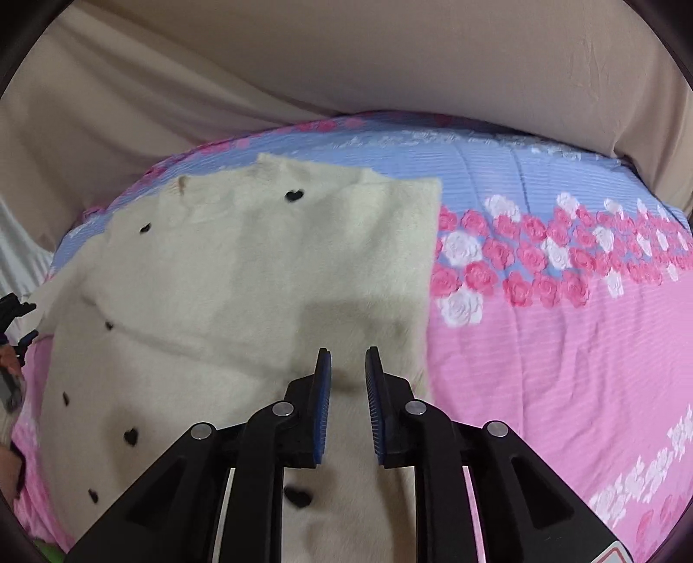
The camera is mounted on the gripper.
The distance from the cream sweater seen at <260, 269> to the flowered bedspread seen at <563, 347> is 9.1 inches.
The distance from the camera to the cream sweater seen at <260, 269> is 7.5 inches.
In this image, the depth of the flowered bedspread seen at <563, 347> is roughly 5.6 inches.
A straight line from point <390, 218> to point <412, 85> would be 8.9 inches long.
